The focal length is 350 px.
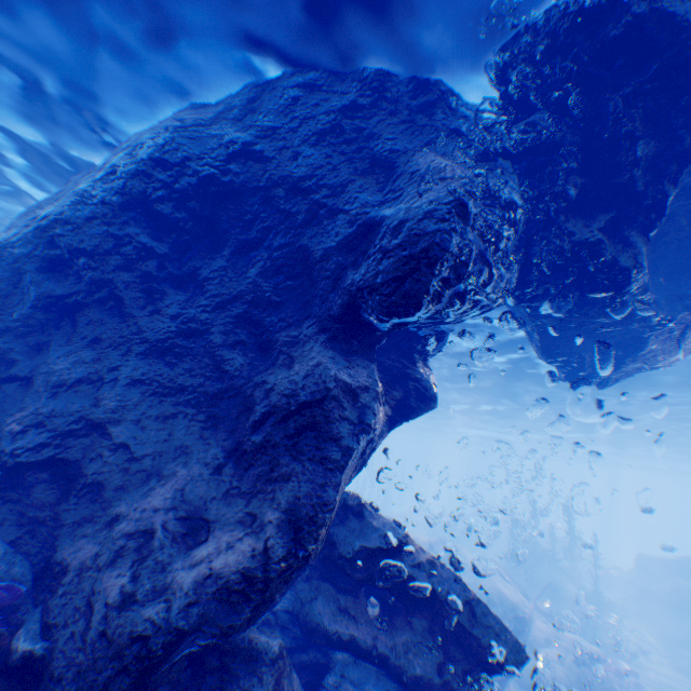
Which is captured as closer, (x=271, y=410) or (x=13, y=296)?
(x=271, y=410)

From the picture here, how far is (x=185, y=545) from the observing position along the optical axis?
4242 mm

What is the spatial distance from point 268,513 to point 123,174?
6.18m

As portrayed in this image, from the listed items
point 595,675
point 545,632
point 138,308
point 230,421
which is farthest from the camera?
point 545,632

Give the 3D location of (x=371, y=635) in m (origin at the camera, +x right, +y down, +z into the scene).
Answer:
(0.42, 4.56, 5.43)

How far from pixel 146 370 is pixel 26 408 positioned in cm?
190

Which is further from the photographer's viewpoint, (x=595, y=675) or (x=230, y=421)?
(x=595, y=675)

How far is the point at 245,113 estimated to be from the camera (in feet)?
21.2

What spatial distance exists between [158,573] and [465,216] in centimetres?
574

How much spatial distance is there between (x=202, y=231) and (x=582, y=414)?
29507 mm

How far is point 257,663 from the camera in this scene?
4.41m

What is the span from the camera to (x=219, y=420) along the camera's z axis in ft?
18.1

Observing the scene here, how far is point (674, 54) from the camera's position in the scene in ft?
15.1

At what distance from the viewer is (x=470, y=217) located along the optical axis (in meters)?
4.70

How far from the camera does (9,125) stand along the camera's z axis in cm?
907

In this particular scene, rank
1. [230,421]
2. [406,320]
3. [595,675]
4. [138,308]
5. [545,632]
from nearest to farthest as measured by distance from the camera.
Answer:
[406,320] < [230,421] < [138,308] < [595,675] < [545,632]

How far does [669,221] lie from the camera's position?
6.77 meters

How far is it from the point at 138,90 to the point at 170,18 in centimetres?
198

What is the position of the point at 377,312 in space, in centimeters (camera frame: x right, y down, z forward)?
(46, -47, 495)

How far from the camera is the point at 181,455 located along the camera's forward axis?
5254mm

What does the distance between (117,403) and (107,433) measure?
46 centimetres

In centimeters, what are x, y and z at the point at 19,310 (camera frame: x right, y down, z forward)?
(-578, -62, 614)

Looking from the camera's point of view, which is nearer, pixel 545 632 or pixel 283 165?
pixel 283 165
